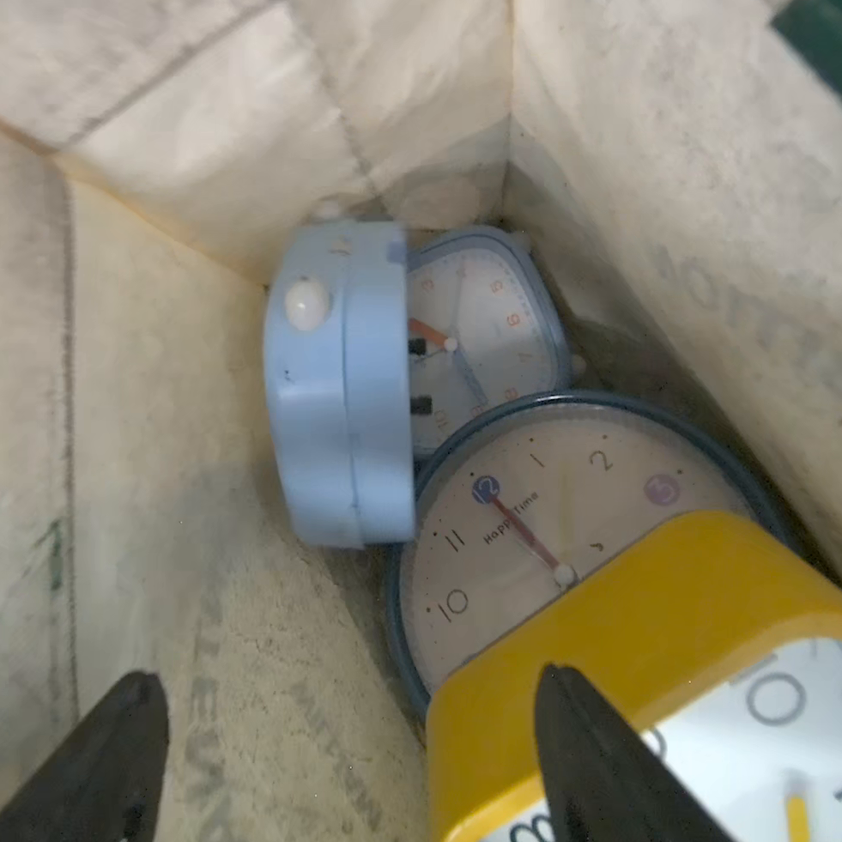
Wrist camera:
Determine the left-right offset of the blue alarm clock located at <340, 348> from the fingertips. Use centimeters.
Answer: 0.3cm left.
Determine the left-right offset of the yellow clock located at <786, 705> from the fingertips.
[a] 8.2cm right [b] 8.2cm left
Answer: a
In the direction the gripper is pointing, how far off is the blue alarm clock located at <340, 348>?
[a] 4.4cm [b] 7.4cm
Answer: b
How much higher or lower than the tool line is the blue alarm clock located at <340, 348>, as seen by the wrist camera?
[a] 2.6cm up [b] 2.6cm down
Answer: a
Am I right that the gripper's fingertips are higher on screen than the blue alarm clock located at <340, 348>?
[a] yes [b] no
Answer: b
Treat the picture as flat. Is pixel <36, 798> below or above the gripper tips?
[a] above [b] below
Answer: b
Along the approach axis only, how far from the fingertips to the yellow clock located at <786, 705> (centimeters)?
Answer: 0.9cm.
